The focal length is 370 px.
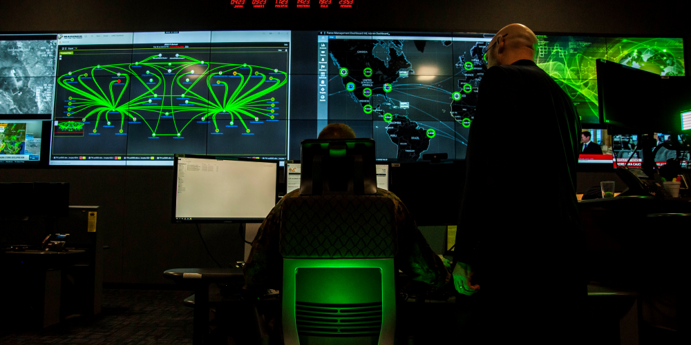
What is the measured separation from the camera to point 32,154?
150 inches

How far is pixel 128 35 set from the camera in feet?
12.6

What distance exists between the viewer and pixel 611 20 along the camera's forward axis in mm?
4000

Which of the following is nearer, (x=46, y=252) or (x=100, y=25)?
(x=46, y=252)

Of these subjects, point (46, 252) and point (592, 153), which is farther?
point (592, 153)

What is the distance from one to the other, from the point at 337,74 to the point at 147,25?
2083mm

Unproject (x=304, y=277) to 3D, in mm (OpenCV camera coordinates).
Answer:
(-111, 286, 1003)

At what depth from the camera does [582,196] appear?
2031 mm

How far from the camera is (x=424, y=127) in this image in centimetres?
375

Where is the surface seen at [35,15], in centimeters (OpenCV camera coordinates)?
(-337, -171, 402)

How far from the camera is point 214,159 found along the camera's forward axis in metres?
1.96

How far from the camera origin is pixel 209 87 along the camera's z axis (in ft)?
12.4

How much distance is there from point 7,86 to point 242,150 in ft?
8.60

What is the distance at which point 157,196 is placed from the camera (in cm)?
374

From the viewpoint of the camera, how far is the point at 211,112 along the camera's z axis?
12.3 ft

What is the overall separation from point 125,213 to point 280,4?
262cm

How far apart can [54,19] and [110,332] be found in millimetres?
3518

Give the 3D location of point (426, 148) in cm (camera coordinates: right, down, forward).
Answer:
(81, -25, 373)

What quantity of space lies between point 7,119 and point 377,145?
3862mm

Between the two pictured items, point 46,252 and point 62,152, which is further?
point 62,152

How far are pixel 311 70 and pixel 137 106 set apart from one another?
1814mm
